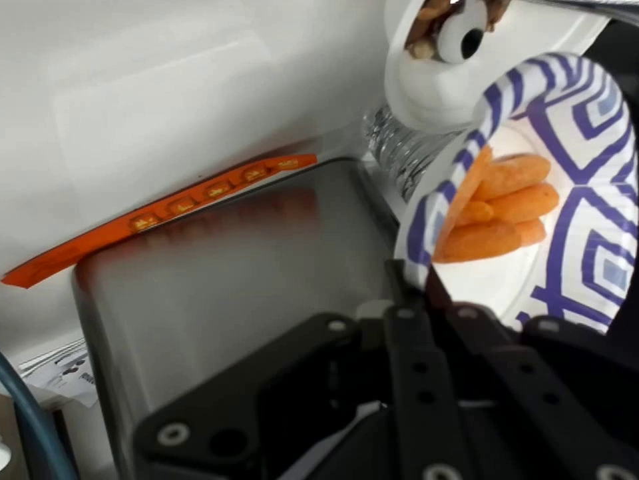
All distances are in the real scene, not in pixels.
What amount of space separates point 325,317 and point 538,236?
0.124m

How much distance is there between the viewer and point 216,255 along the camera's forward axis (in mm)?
340

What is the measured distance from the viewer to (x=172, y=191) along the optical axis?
326 millimetres

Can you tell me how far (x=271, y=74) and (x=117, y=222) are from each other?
0.469 ft

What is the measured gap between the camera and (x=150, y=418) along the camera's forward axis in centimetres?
8.9

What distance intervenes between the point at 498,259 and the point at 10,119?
232mm

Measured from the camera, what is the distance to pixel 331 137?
1.165ft

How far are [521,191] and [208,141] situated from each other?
189 millimetres

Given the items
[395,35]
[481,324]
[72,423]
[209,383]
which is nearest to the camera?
[209,383]

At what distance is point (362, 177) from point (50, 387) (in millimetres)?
369

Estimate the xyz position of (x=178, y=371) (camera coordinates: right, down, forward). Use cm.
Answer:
(-8.7, 8.0, 30.0)

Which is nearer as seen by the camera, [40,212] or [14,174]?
[14,174]

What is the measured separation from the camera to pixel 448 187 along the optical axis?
5.75 inches

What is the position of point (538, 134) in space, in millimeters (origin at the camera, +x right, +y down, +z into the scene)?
(84, -40, 187)

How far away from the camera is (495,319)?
126 mm

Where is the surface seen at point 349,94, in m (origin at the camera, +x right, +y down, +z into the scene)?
(0.020, -0.096, 0.324)

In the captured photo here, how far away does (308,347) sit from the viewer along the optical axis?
11.0 centimetres

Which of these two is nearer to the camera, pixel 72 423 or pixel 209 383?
pixel 209 383

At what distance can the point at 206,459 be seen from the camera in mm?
84

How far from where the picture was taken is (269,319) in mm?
316

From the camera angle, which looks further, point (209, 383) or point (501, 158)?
point (501, 158)

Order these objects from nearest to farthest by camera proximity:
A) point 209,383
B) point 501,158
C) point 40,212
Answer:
1. point 209,383
2. point 501,158
3. point 40,212

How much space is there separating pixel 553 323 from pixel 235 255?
249mm
